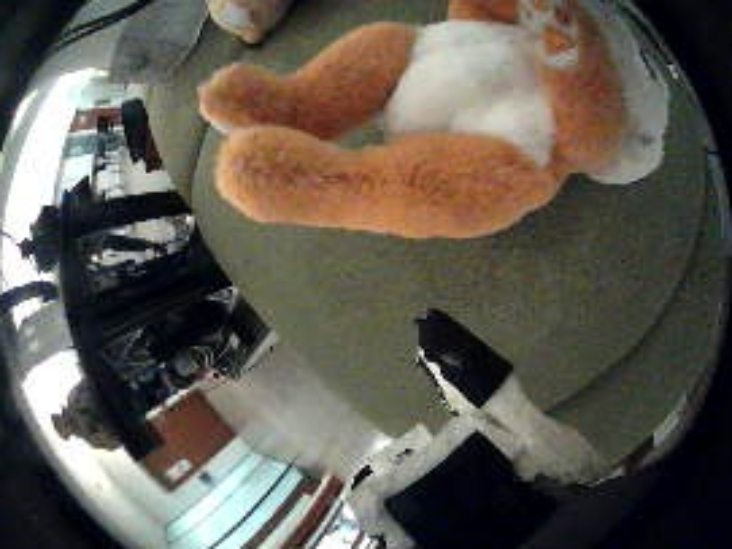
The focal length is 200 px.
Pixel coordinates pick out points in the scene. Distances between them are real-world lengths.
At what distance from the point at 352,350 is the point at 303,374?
1.01 metres

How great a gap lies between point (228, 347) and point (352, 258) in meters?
0.64

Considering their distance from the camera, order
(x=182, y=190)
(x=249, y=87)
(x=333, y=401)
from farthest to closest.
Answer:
(x=333, y=401), (x=182, y=190), (x=249, y=87)

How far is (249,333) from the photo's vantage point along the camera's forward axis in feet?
1.56

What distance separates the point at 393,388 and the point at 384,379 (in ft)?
0.04

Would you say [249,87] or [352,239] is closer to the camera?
[249,87]

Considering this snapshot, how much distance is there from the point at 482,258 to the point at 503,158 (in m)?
0.09

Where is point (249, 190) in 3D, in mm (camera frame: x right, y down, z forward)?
(-29, -21, 44)

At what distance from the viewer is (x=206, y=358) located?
0.47 m

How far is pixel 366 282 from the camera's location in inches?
6.42

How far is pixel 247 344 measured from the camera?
0.51m

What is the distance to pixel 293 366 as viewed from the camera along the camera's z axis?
3.430 feet

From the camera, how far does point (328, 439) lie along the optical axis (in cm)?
118.4

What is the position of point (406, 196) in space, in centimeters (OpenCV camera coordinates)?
(1.1, -2.1, 5.1)

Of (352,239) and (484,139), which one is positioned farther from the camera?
(352,239)

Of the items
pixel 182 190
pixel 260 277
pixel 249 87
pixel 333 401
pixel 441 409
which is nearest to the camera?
pixel 249 87

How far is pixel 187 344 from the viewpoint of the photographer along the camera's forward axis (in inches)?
15.33

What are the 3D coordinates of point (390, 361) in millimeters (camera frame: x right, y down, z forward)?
(23, 82, 184)

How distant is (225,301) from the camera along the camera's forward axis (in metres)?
0.46

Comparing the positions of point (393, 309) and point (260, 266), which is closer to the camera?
point (393, 309)

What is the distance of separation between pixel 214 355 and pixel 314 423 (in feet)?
3.26

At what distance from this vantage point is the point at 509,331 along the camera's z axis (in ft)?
0.43

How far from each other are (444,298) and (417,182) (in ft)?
0.36
